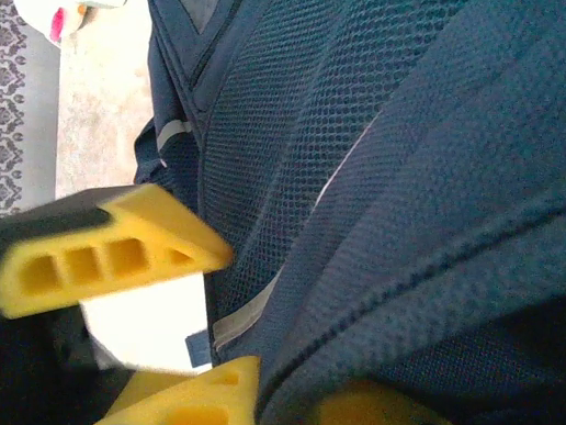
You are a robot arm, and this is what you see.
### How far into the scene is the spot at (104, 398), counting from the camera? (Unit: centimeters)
About 15.7 cm

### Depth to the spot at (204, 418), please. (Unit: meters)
About 0.070 m

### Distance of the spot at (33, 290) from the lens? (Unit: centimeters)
About 11.2 cm

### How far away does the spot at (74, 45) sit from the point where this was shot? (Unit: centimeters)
About 58.1 cm

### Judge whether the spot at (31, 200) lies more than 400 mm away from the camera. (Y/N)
Y

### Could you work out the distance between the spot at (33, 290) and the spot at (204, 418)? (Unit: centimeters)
About 7.0 cm

